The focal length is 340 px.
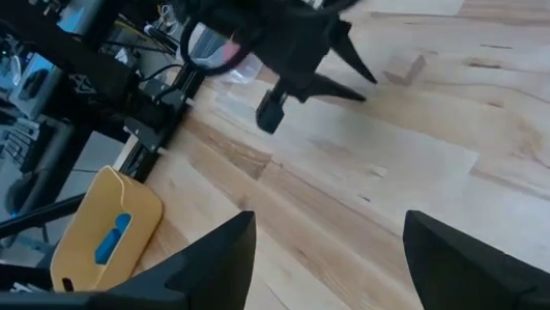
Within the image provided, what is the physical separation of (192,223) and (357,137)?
28.6 centimetres

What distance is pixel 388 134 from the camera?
1.123 feet

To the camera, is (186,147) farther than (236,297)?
Yes

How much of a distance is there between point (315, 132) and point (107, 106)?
0.390 meters

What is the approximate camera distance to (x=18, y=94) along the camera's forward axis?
107.9 cm

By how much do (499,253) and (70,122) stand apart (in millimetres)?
1094

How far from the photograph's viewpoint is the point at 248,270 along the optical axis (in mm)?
93

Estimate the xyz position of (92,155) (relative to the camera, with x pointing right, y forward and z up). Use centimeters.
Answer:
(-52.9, 102.1, -0.1)

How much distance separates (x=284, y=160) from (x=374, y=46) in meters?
0.177

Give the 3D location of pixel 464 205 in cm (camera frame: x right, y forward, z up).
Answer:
(15.7, 26.6, -4.2)

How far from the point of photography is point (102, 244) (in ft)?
1.997

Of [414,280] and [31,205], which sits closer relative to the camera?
[414,280]

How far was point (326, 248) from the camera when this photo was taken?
339mm

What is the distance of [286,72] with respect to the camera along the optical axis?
0.308 meters

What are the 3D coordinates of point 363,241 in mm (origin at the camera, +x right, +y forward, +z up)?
(85, 315, -83)

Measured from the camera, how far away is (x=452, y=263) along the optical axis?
7.4 centimetres

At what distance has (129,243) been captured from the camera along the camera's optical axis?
541 mm

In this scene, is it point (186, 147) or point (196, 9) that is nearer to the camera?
point (196, 9)

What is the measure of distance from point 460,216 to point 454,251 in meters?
0.223

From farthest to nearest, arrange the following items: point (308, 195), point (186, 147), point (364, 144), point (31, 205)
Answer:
1. point (31, 205)
2. point (186, 147)
3. point (308, 195)
4. point (364, 144)

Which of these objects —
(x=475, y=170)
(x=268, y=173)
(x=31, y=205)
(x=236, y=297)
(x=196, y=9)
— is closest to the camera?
(x=236, y=297)

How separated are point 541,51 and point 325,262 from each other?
0.888 ft

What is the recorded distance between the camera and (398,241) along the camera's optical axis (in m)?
0.292
